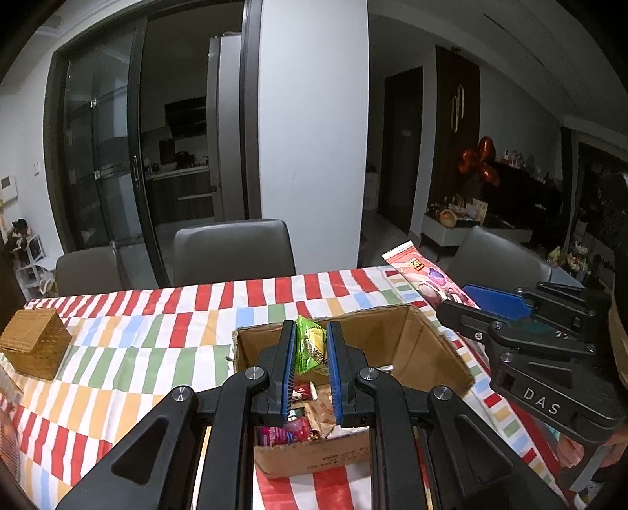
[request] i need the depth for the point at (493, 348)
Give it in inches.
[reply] It's 3.4 in away.
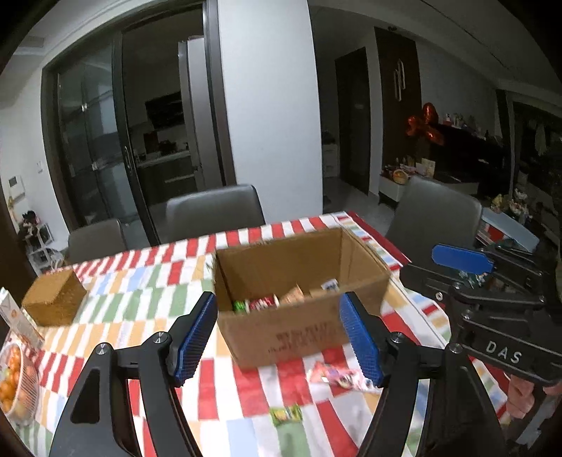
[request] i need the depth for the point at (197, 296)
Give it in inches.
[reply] It's 18.1 in away.
